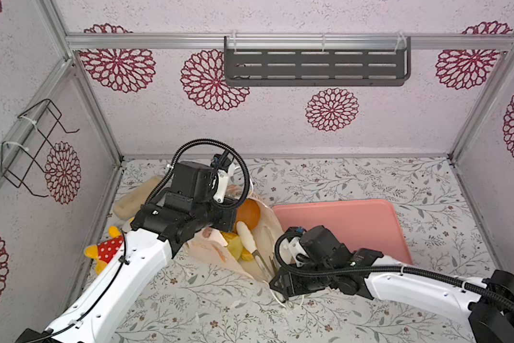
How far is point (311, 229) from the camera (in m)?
0.705
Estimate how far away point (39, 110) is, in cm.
82.3
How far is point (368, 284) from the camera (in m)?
0.601
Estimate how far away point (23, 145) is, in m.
0.763
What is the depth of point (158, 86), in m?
1.069
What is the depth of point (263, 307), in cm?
90.7
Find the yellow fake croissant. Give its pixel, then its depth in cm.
(232, 242), 88.1 cm
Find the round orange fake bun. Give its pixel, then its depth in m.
(248, 212), 0.932 m
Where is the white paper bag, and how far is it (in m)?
(270, 233), 0.959 m
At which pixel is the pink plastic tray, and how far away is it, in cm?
(377, 227), 105.9 cm
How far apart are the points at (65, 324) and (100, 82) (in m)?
0.832
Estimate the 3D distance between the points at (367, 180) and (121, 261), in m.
0.879
